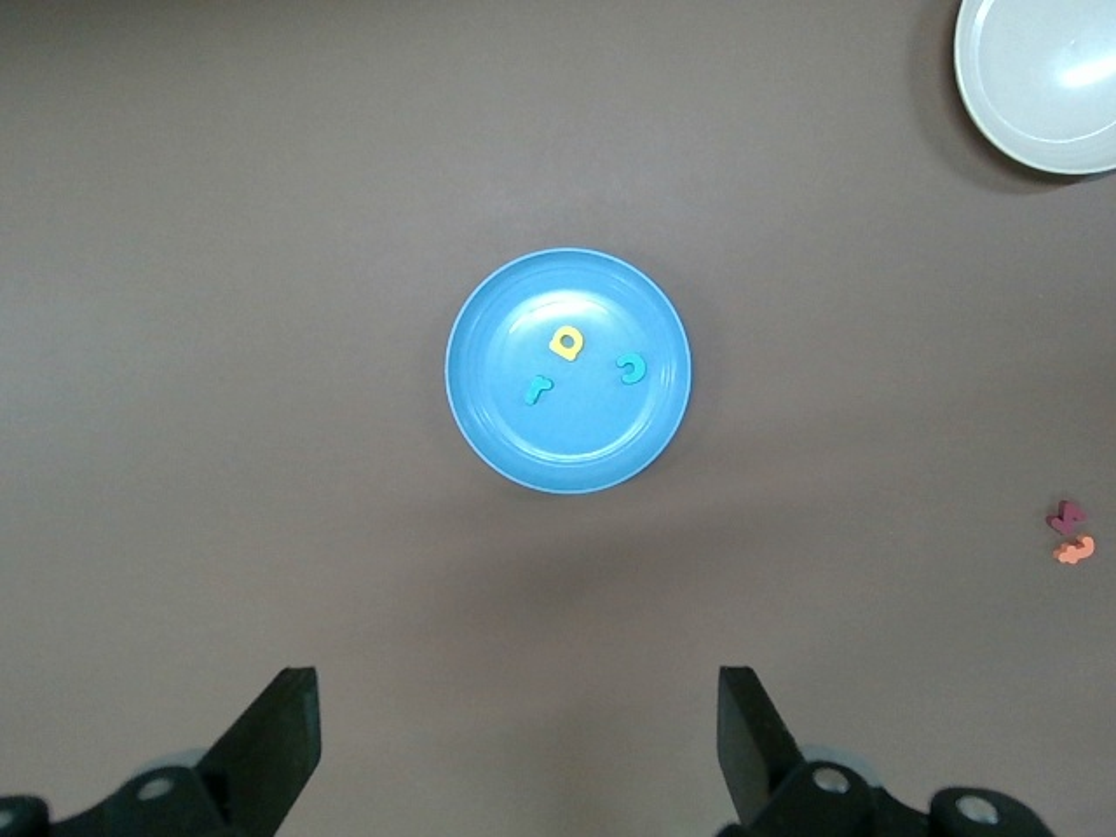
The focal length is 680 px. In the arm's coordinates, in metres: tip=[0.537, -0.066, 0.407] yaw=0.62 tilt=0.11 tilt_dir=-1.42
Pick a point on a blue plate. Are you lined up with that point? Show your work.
Blue plate: pixel (567, 356)
Spot straight below the gripper: (574, 411)
Offset right in the picture ≈ -0.005 m
Offset up in the picture ≈ 0.045 m
Picture right, in the arm's axes = (cos(yaw), sin(yaw)) = (cos(0.62), sin(0.62)) = (0.814, 0.581)
Picture up, in the arm's axes = (-sin(yaw), cos(yaw)) = (-0.581, 0.814)
Move = offset right × picture right + offset up × picture up = -0.005 × (0.814, 0.581) + 0.045 × (-0.581, 0.814) = (-0.030, 0.034) m
Target = tip + move = (0.537, -0.066) + (-0.030, 0.034) = (0.507, -0.032) m
Length of the move = √((-0.030)² + 0.034²) = 0.045 m
Lined up (within 0.02 m)? 0.045 ≥ 0.02, so no
